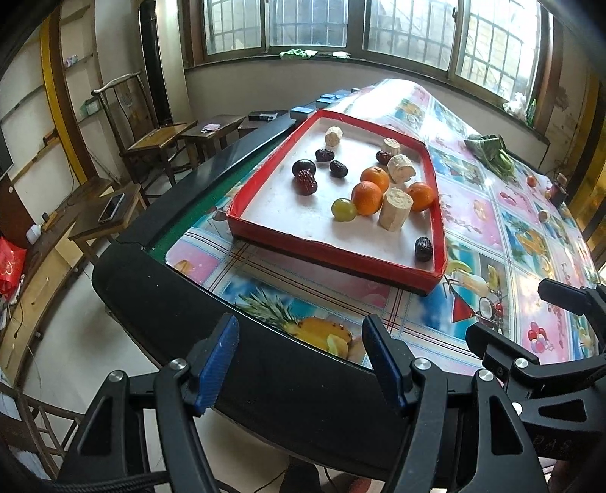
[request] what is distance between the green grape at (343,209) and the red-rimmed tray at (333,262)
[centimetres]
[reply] Around 6 cm, point to point.
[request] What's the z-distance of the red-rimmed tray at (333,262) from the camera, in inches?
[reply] Close to 8 in.
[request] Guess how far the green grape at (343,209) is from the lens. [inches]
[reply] About 9 in.
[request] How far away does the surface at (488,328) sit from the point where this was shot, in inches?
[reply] 4 in.
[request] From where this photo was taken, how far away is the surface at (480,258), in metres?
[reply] 0.22 m from the camera.
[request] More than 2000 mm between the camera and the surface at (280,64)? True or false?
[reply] false
